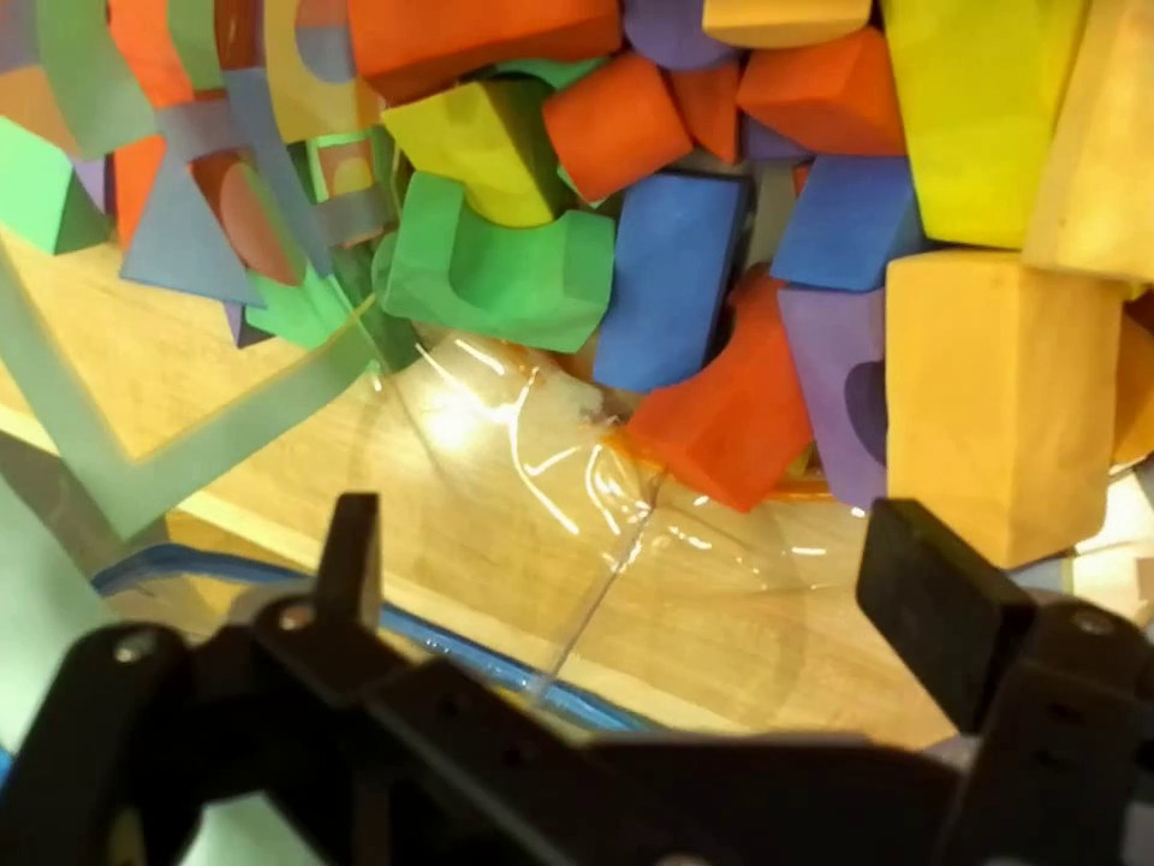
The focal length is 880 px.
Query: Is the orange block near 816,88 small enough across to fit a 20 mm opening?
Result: No
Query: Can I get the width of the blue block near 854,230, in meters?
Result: 0.04 m
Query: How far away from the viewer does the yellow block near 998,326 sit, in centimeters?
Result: 21 cm
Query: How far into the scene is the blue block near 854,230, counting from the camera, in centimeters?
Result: 25 cm
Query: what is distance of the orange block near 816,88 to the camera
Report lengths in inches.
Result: 9 in
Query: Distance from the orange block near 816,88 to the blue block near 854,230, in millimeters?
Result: 43 mm
